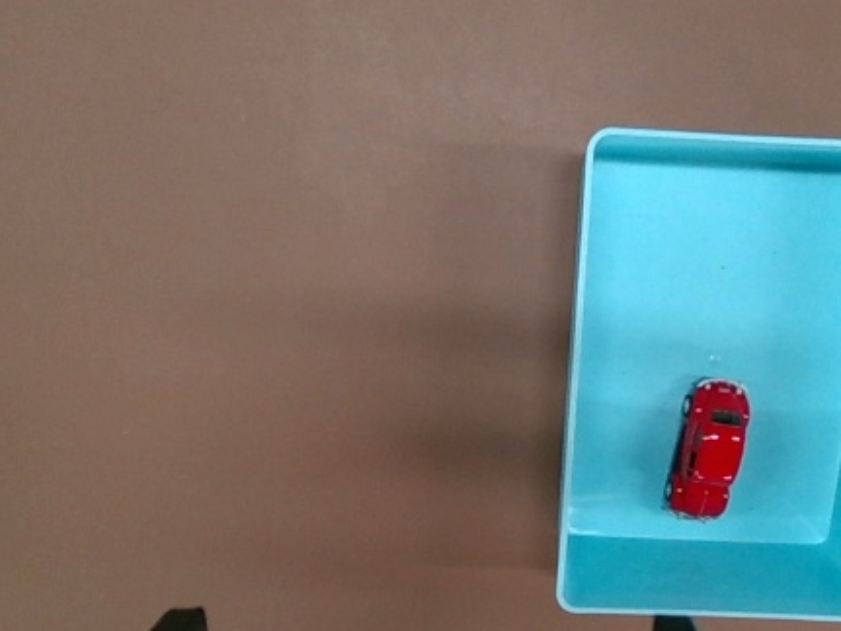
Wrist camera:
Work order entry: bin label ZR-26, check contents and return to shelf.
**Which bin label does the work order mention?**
Bin label ZR-26

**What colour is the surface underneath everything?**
The surface is brown.

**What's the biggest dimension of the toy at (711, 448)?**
Approximately 108 millimetres.

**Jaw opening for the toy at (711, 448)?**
Approximately 49 millimetres.

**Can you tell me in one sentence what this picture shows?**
A small red toy car sits inside a light blue rectangular tray on a plain brown surface, with dark gripper tips just visible at the bottom edge.

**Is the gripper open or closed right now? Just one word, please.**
Open

